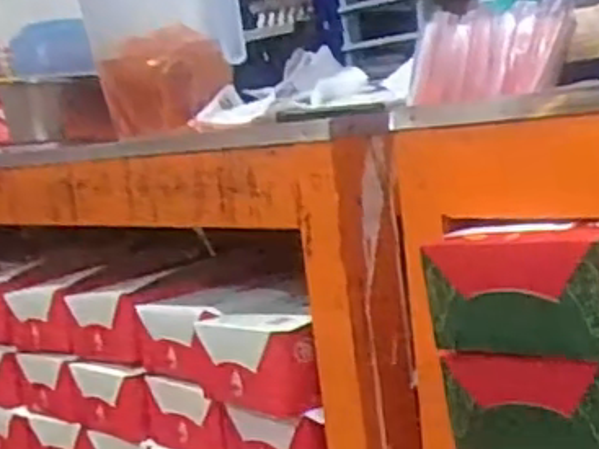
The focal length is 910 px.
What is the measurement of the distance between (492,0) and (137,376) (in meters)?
0.54

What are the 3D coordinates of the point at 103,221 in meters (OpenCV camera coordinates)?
(-0.171, -0.003, 0.830)

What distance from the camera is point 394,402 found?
630mm

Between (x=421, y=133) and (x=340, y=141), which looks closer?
(x=421, y=133)

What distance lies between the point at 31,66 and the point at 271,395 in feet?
5.38

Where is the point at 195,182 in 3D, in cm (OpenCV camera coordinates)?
(-7.9, -3.2, 71.4)

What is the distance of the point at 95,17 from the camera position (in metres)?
0.94

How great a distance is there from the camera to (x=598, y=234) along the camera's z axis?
431 mm

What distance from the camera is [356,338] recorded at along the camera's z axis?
1.995 feet

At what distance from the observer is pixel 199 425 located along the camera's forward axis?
2.534 ft

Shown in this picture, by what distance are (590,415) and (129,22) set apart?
2.202 ft

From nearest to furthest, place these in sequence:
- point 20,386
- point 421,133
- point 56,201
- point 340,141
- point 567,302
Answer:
point 567,302 → point 421,133 → point 340,141 → point 56,201 → point 20,386

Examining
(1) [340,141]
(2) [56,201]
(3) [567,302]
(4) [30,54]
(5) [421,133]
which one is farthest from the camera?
(4) [30,54]

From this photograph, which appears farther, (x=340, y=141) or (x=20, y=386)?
(x=20, y=386)

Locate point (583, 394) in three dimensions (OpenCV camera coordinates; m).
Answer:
(0.143, 0.086, 0.448)

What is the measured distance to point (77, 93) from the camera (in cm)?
131.7

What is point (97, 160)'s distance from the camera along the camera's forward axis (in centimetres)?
82.1

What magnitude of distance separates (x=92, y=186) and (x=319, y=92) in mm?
218

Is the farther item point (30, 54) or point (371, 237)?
point (30, 54)

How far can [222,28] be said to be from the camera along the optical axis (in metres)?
0.83

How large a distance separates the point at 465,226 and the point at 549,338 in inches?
3.59

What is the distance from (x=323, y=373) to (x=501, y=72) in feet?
1.07

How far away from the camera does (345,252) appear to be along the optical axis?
60.8 centimetres
